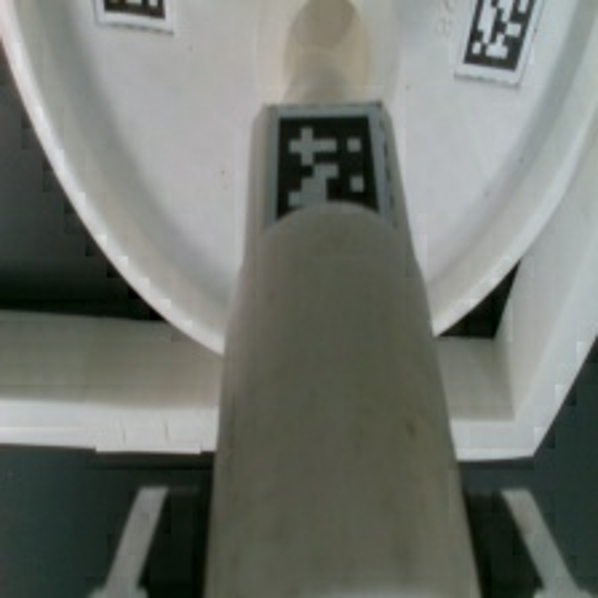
Operator: When you look at this photo, can you tell me which of the two, point column 4, row 94 or point column 182, row 343, is positioned farther away from the camera that took it?
Robot: point column 182, row 343
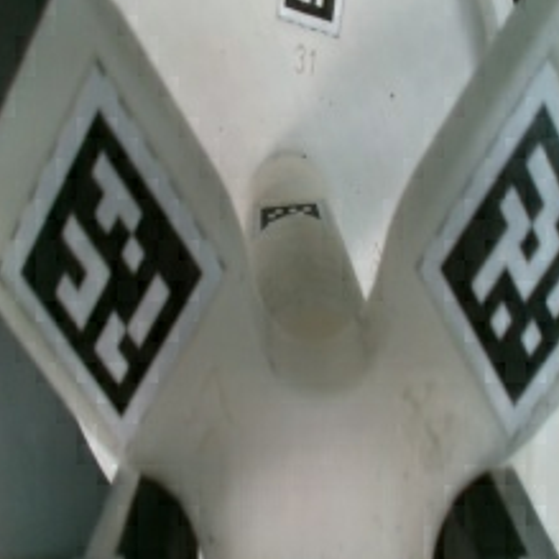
Operator: When you look at this photo, can you tell me which of the two, point column 544, row 282 or point column 327, row 116, is positioned farther away from the camera that took it?
Robot: point column 327, row 116
